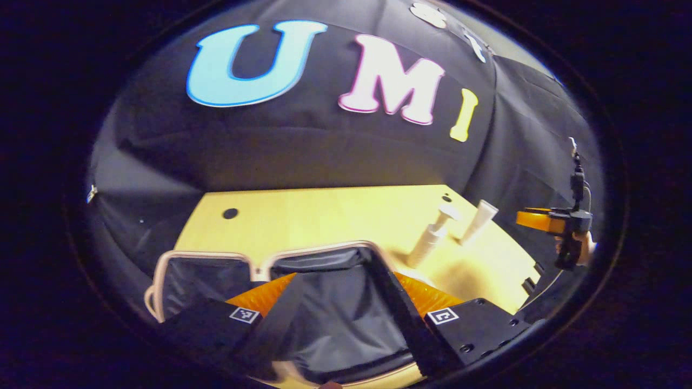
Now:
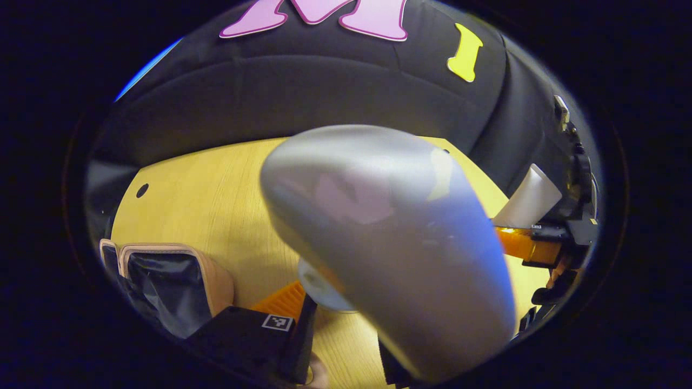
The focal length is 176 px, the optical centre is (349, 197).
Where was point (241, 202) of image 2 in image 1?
[346, 229]
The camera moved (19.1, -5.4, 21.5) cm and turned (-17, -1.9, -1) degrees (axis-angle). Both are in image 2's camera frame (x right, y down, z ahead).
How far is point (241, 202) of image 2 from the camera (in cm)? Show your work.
Same point in image 1: (346, 229)
Lens distortion: too large to triangulate
Depth ≈ 25.8 cm
